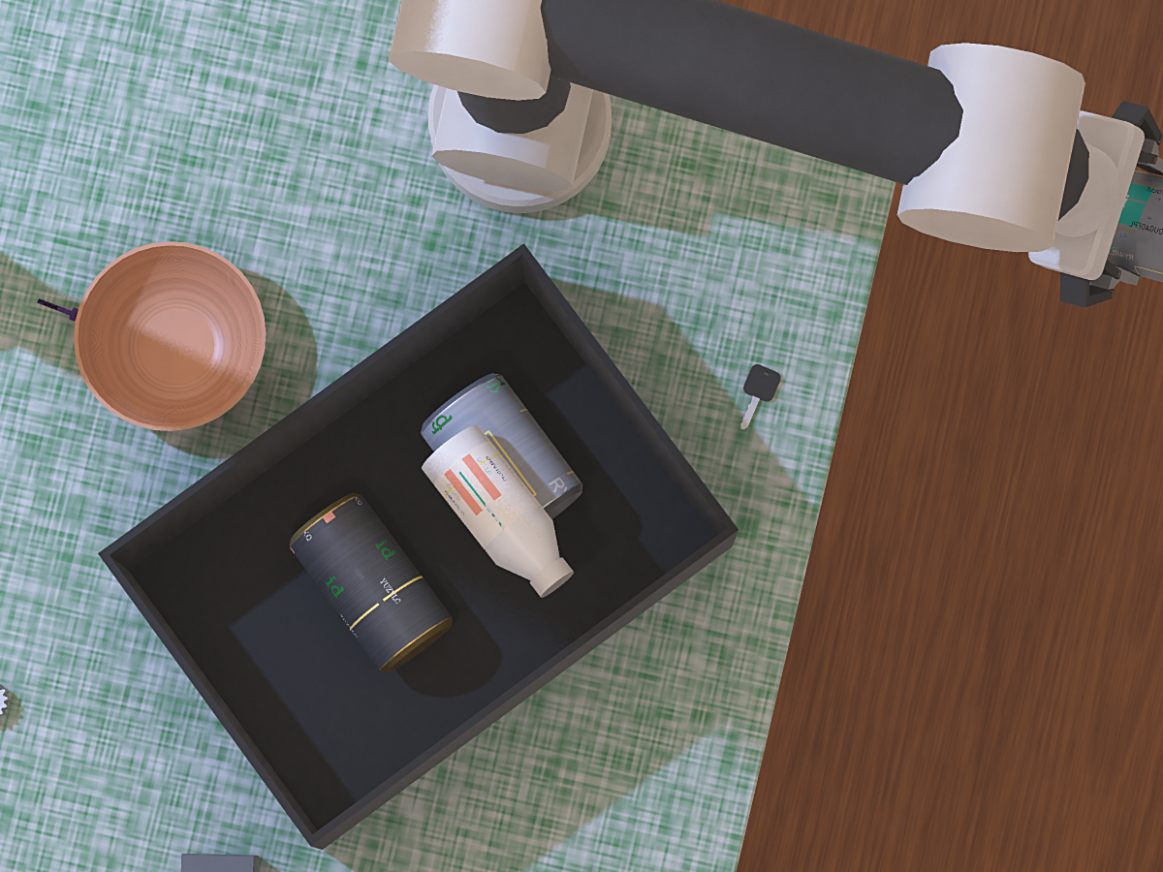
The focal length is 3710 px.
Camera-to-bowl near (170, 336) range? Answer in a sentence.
It's about 2.80 metres away.
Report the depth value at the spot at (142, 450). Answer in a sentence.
The spot at (142, 450) sits about 2.79 metres away.
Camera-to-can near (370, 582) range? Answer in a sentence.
The can near (370, 582) sits about 2.71 metres away.
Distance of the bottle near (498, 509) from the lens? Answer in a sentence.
I'd estimate 2.66 metres.
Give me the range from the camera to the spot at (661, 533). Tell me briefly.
Looks like 2.78 metres.
